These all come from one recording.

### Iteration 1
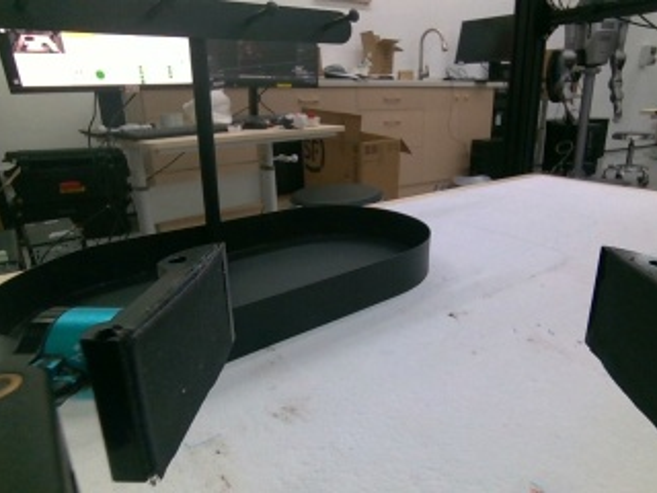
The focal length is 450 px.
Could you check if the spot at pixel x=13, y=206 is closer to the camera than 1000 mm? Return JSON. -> {"result": false}
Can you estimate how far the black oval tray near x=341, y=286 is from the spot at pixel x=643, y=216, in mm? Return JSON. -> {"result_mm": 408}

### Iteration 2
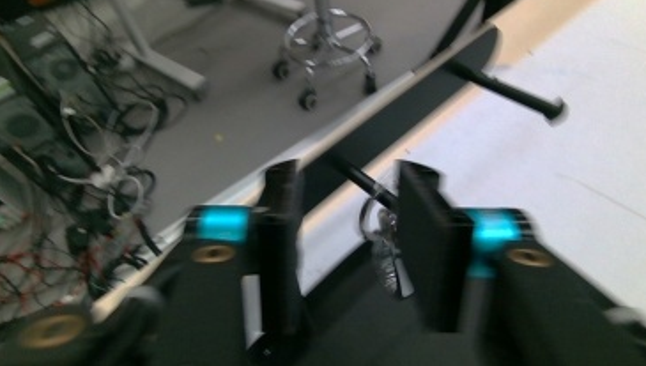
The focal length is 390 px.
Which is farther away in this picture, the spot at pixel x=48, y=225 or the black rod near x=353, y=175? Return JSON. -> {"result": "spot at pixel x=48, y=225"}
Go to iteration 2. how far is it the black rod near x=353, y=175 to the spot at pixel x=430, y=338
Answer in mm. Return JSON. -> {"result_mm": 189}
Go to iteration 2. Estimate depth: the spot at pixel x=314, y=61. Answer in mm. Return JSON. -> {"result_mm": 1554}
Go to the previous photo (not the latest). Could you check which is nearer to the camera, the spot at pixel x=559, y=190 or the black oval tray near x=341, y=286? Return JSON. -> {"result": "black oval tray near x=341, y=286"}
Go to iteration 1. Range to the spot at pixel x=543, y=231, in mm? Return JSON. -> {"result_mm": 434}
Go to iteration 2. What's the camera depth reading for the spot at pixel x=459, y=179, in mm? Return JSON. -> {"result_mm": 345}
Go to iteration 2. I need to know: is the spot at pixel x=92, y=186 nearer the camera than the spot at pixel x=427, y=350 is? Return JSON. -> {"result": false}
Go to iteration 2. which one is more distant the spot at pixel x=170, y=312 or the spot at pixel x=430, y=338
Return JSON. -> {"result": "spot at pixel x=430, y=338"}
